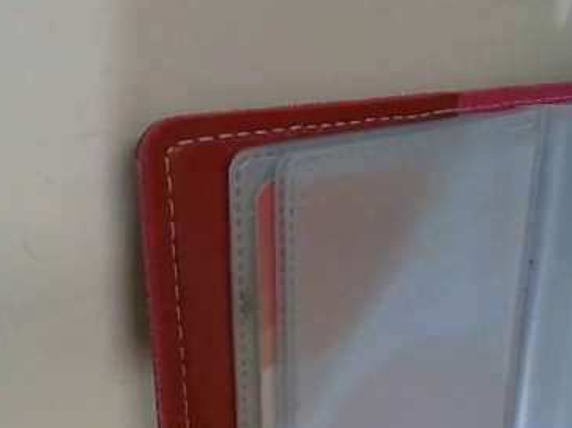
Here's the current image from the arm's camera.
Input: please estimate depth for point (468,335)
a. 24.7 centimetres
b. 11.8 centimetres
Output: b. 11.8 centimetres
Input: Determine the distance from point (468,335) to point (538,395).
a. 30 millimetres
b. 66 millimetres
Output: a. 30 millimetres
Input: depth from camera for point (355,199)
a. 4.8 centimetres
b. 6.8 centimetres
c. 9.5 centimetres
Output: c. 9.5 centimetres
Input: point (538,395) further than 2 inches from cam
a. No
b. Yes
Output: b. Yes
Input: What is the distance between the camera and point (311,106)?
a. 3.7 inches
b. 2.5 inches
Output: a. 3.7 inches
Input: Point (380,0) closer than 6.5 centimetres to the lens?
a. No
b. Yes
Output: a. No
